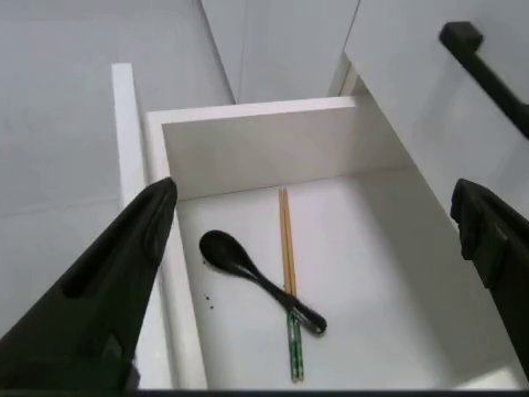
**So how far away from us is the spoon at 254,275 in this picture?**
16.0 inches.

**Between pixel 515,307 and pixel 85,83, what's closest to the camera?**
Pixel 515,307.

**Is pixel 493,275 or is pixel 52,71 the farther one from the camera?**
Pixel 52,71.

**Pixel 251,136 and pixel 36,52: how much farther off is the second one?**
29.4 inches.

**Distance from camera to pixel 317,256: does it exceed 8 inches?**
Yes.

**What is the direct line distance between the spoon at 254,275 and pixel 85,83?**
37.0 inches.

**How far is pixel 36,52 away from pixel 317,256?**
46.1 inches.

